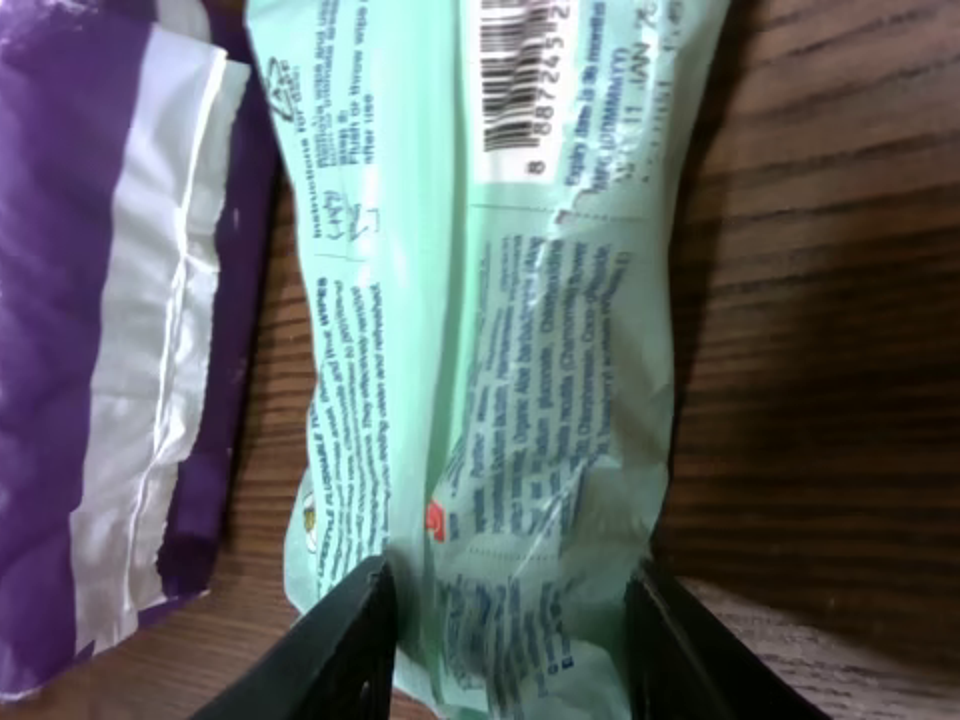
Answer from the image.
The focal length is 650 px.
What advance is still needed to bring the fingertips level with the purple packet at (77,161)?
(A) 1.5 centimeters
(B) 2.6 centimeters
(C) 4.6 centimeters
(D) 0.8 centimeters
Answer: B
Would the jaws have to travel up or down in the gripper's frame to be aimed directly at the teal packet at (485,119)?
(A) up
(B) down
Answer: A
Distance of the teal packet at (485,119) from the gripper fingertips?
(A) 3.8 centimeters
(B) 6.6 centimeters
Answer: B
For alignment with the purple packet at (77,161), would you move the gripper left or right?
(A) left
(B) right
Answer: A
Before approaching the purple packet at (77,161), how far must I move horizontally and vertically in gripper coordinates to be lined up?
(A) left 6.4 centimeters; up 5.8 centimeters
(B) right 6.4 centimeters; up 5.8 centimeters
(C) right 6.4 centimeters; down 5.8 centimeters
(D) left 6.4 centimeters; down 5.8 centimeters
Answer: A
